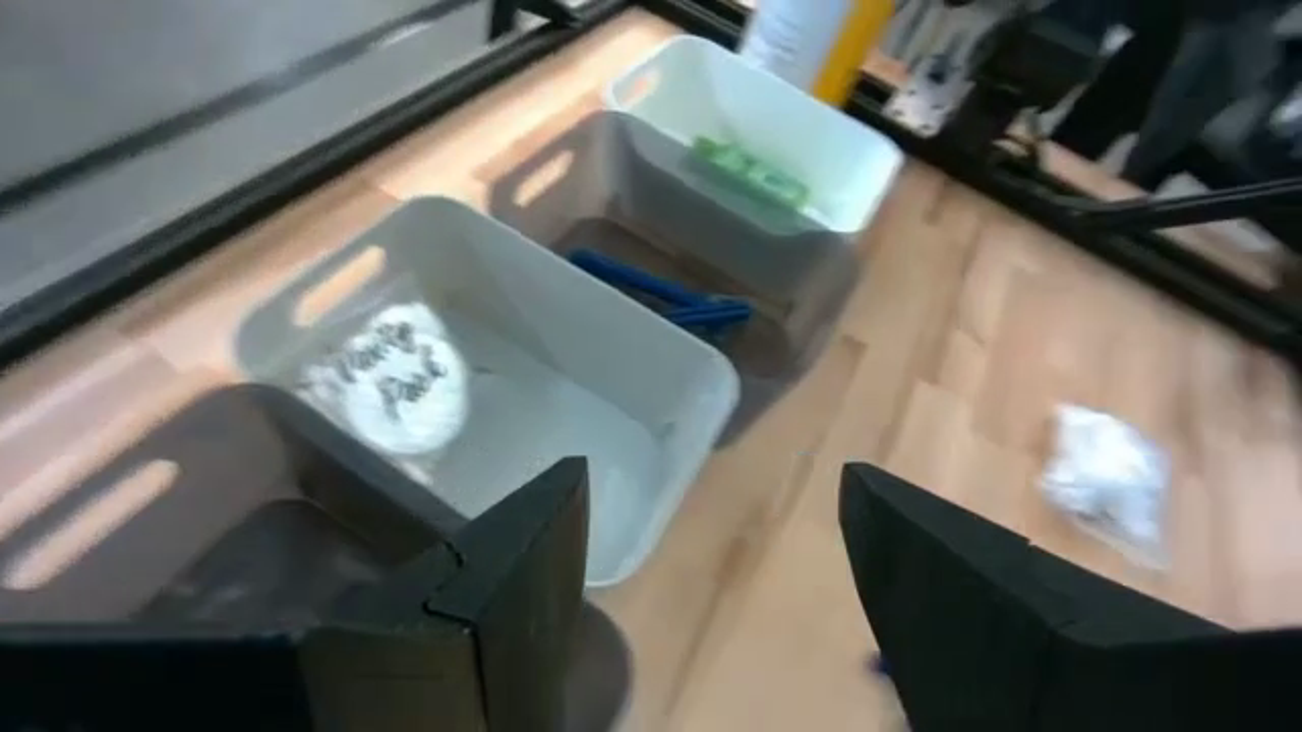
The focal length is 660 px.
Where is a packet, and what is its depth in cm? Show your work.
Position in the image: (403, 377)
Opposite edges: (355, 336), (440, 449)
Apparent size = √((440 − 355)² + (449 − 336)²) = 141 px
True size ≈ 6.8 cm
Depth = focal length × true size / apparent size = 660 × 6.8 / 141 = 31.8 cm
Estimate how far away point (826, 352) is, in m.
0.462
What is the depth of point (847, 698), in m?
0.324
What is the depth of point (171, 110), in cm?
162.8
